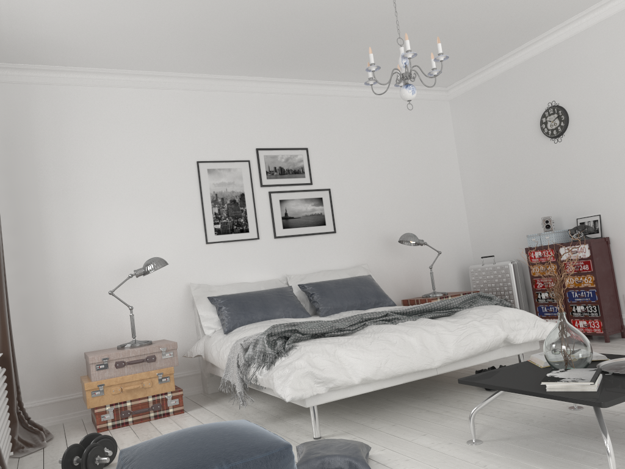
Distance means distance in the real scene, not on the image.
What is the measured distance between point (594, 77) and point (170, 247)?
168 inches

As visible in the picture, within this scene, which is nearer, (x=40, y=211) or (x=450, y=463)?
(x=450, y=463)

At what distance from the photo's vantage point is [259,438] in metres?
1.88

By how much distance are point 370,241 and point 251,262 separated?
55.8 inches

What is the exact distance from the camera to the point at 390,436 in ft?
9.71

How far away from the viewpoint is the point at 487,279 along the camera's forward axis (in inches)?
239

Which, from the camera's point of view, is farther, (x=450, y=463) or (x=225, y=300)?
(x=225, y=300)

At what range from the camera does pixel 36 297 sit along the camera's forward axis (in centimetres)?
450

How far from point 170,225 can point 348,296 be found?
1787 millimetres

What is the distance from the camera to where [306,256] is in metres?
5.65

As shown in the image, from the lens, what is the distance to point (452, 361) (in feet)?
11.1

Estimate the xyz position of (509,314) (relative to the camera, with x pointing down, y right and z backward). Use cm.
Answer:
(56, 138, -379)

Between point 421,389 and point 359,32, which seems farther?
point 359,32

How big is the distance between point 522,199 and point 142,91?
4.10m

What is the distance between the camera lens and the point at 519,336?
363 centimetres

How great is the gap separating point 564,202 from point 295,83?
9.95ft

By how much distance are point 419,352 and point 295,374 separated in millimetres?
834

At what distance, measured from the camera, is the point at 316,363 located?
9.97 feet

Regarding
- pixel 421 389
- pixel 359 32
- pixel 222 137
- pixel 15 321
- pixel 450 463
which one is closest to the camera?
pixel 450 463

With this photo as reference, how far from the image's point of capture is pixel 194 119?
530 centimetres

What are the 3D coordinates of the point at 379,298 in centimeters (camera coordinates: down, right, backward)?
(61, 64, -516)

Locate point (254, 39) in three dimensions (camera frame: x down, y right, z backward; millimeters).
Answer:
(-1693, -502, -4715)

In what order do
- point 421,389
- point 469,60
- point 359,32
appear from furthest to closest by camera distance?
1. point 469,60
2. point 359,32
3. point 421,389
